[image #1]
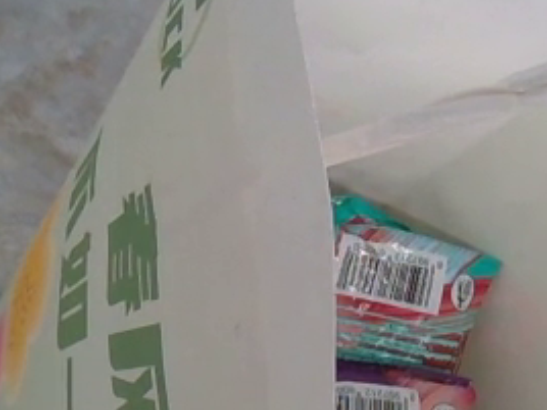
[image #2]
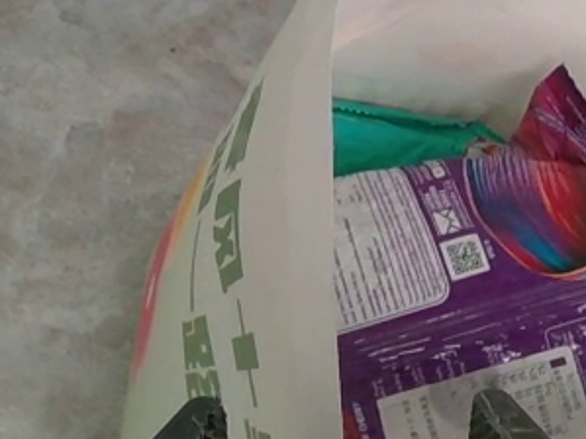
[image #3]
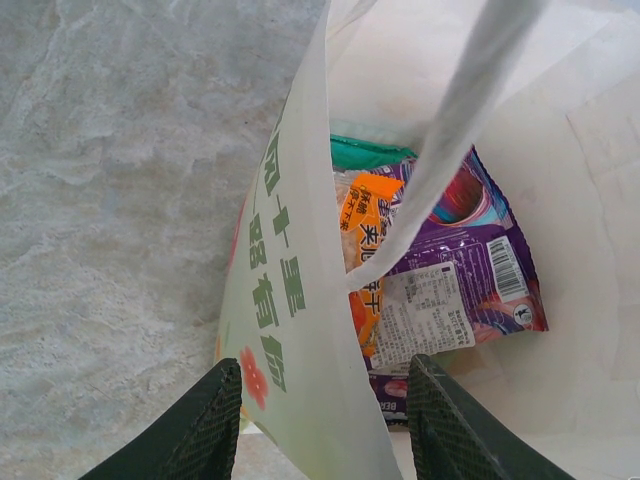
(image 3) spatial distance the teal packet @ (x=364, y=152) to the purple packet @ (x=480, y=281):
12 cm
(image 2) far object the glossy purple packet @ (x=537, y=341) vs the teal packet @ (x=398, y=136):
The teal packet
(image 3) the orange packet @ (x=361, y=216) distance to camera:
20 cm
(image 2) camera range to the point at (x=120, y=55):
38 cm
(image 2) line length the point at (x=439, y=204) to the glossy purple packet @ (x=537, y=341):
5 cm
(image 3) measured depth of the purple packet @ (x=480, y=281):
22 cm
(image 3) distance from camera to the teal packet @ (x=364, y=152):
27 cm
